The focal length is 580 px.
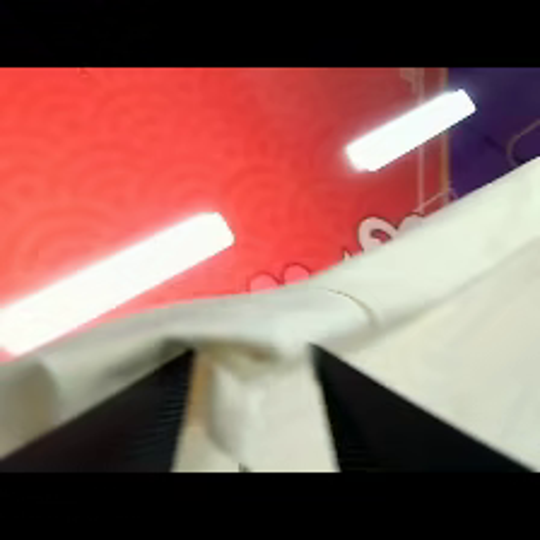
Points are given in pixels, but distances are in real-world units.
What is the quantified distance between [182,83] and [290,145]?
4.30 inches

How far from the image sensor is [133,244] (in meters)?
0.43

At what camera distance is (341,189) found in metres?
0.53

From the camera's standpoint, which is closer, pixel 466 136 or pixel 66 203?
pixel 66 203

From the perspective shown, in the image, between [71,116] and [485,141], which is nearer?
[71,116]

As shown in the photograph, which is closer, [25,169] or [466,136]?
[25,169]

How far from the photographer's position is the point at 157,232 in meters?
0.44

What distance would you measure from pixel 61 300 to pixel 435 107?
441 millimetres

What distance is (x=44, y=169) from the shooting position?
16.46 inches

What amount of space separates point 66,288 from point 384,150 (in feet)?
1.10

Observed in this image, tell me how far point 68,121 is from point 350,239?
0.849 feet

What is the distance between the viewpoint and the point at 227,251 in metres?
0.47

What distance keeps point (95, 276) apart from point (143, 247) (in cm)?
4.3

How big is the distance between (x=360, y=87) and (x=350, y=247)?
6.80 inches

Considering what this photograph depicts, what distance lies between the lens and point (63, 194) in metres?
0.42

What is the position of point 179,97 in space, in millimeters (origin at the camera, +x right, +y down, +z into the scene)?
(-60, -152, 483)

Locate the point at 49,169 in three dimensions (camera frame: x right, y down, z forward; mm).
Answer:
(-147, -79, 420)

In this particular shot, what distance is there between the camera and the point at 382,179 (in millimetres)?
560

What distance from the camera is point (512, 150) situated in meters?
0.66

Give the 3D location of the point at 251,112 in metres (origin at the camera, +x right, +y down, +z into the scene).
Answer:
(0.000, -0.148, 0.512)

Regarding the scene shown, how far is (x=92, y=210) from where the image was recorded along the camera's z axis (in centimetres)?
42.4
